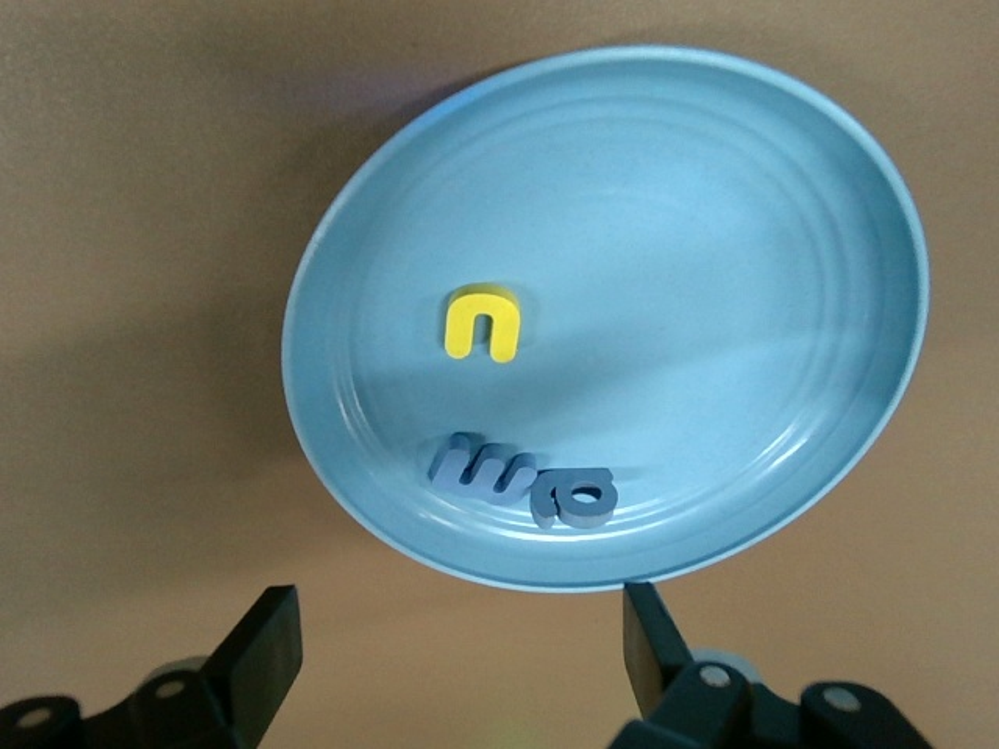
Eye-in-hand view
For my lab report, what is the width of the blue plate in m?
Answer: 0.188 m.
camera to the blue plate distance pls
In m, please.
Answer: 0.184 m.
